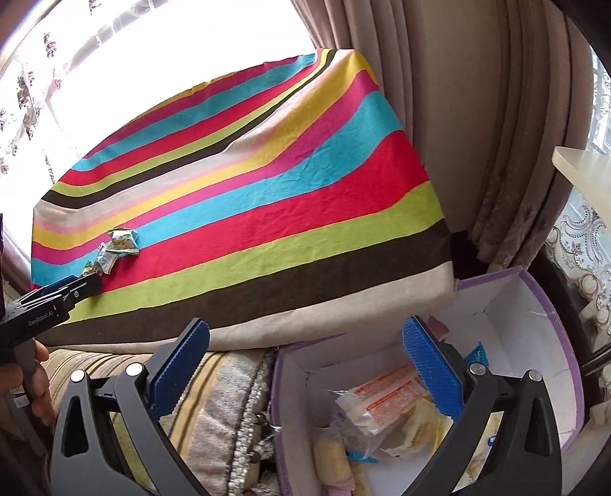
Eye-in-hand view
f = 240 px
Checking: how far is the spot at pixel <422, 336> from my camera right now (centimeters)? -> The spot at pixel <422, 336> sits about 8.8 cm away.
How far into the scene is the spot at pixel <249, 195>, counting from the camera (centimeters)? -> About 32.3 cm from the camera.
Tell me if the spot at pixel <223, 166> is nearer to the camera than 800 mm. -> Yes.
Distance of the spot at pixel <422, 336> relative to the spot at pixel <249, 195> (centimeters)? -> Around 29.4 cm.
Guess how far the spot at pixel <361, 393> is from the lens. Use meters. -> About 0.188 m from the camera.
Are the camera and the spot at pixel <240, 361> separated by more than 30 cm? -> No.
